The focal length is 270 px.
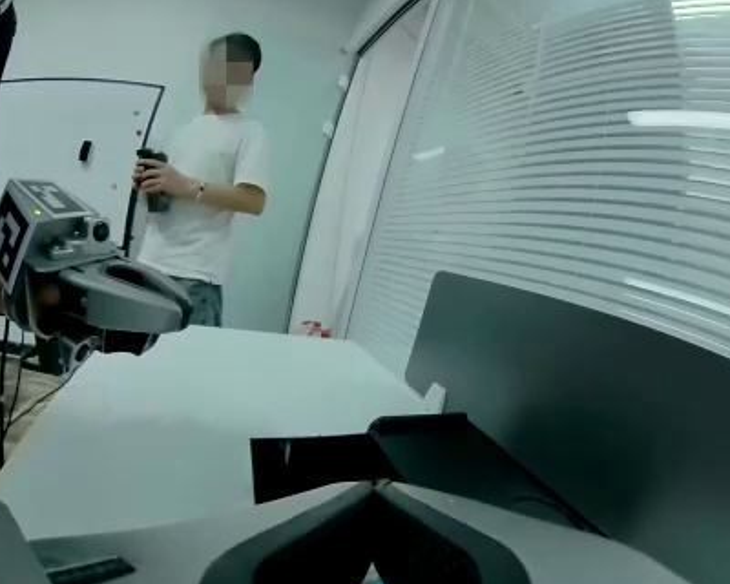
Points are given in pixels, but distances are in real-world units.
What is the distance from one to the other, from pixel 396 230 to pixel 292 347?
1.317 ft

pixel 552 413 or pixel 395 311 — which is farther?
pixel 395 311

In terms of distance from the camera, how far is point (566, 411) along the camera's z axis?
0.846 feet

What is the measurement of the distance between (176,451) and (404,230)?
652 millimetres

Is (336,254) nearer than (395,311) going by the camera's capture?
No

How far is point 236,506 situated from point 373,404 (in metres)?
0.287

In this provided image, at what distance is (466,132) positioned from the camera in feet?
1.893

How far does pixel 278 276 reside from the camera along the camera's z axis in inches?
63.81

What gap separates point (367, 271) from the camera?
0.828m

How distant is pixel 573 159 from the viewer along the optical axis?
13.92 inches

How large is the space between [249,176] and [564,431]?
945 millimetres

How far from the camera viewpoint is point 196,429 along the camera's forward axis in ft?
0.890

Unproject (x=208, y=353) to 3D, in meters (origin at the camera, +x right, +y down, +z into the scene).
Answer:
(-0.301, 0.109, 0.484)

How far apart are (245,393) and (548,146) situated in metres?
0.630

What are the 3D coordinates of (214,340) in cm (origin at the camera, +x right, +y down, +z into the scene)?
(-32.7, 9.6, 55.2)

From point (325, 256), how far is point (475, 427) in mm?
1552

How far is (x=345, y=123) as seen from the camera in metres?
1.595

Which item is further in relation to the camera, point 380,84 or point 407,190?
point 380,84

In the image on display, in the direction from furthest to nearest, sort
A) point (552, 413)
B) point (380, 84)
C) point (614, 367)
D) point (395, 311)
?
point (380, 84), point (395, 311), point (552, 413), point (614, 367)

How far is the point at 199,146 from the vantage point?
0.798 m

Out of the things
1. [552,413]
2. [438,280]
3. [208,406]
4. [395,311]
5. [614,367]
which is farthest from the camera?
[395,311]

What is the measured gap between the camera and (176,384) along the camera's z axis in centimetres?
35.1

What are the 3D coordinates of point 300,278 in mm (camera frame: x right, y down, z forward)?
(-389, -87, 1658)
